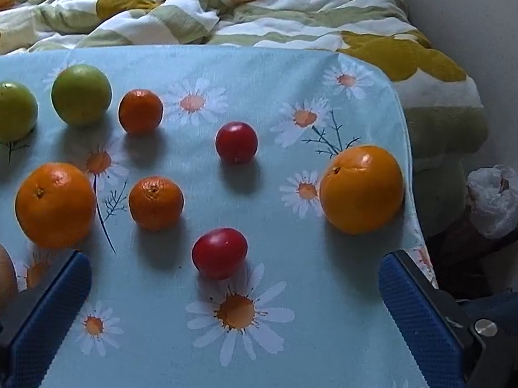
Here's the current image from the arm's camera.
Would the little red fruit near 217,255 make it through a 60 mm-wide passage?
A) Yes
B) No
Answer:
A)
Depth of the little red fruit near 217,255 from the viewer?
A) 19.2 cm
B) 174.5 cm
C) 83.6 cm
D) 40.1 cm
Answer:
A)
